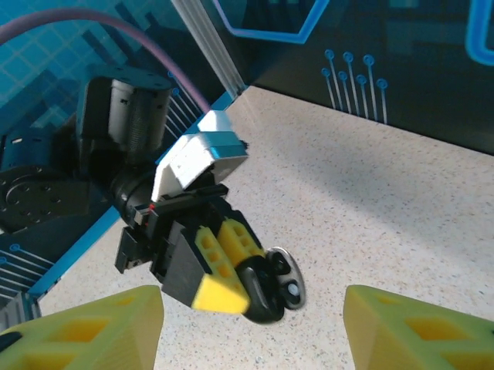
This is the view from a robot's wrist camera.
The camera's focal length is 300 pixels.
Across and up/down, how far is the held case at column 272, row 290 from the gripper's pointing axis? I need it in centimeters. 1 right, then 8 down
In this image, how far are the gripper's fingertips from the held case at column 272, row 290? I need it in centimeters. 12
